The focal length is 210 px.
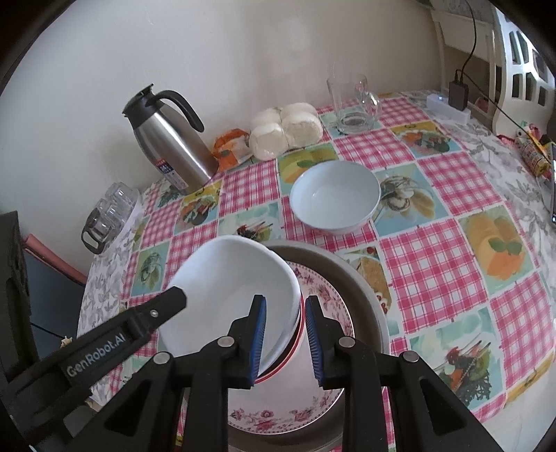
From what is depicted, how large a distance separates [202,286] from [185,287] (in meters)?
0.014

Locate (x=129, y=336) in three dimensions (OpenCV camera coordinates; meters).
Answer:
(-0.066, 0.040, 0.070)

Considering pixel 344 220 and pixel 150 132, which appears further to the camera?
pixel 150 132

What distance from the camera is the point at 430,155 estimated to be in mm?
284

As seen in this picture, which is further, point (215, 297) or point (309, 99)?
point (309, 99)

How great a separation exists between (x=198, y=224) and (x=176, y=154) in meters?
0.167

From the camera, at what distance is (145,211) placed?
53.5cm

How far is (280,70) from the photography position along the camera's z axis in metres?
0.414

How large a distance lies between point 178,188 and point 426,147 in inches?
21.35

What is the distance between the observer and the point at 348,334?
16.6 cm

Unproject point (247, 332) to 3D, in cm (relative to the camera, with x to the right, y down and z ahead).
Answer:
(-1.4, 3.4, 7.9)

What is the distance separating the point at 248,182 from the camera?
399 mm

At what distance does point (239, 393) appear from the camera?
181 mm

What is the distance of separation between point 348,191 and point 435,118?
0.340 metres

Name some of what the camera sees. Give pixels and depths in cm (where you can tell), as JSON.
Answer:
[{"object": "large white bowl", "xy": [236, 289], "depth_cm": 17.2}, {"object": "grey dish", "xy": [351, 275], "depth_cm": 18.6}, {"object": "orange packet", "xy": [231, 148], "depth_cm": 42.6}, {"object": "steel thermos jug", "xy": [170, 139], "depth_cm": 36.5}, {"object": "floral plate", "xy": [323, 299]}, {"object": "glass mug", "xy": [354, 104]}]

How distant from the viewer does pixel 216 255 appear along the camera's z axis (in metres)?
0.172

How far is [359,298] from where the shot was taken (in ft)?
0.575

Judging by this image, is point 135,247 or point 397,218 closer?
point 397,218
